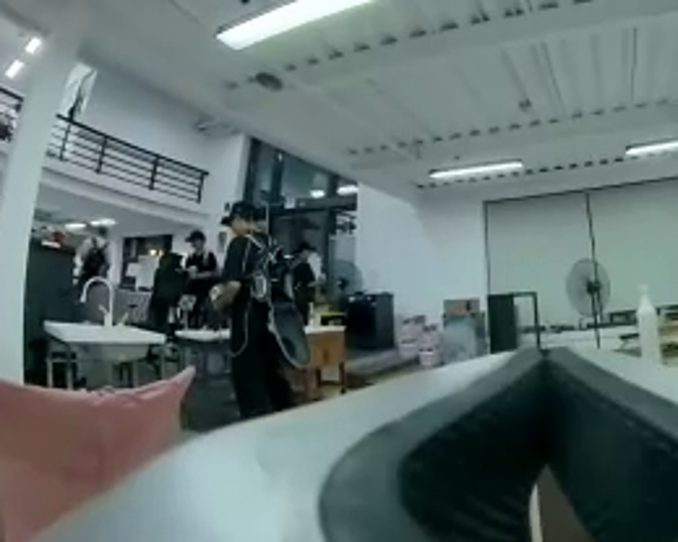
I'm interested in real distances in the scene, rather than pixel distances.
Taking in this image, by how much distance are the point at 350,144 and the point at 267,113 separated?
4.015ft

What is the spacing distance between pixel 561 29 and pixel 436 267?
4.247 m

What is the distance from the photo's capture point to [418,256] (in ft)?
19.644

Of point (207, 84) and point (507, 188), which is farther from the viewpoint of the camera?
point (507, 188)

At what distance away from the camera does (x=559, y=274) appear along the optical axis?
194.54 inches

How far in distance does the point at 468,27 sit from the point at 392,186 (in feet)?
10.870

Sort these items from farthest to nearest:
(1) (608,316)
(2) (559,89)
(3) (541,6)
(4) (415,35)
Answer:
(1) (608,316)
(2) (559,89)
(4) (415,35)
(3) (541,6)

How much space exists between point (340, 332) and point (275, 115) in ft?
7.724

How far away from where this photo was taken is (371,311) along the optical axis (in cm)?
636.0

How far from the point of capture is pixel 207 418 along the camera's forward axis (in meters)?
3.674

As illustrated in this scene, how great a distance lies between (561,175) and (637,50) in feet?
9.129

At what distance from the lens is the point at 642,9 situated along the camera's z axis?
4.912ft

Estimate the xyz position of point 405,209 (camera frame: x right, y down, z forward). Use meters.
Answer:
(0.970, -0.912, 6.068)

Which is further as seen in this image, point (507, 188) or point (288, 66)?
point (507, 188)

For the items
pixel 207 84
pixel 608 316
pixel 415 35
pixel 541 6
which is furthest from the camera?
pixel 608 316

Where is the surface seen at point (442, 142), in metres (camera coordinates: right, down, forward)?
(1.143, -1.509, 4.451)

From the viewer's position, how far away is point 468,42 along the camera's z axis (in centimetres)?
227.5

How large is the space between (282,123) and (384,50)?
5.955 ft

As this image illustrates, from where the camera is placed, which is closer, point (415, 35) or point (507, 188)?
point (415, 35)

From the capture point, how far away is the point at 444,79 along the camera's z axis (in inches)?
120.70

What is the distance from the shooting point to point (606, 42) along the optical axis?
6.894 feet

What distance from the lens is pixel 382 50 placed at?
2.726 m

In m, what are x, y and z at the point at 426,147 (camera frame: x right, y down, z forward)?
(0.976, -1.464, 4.568)
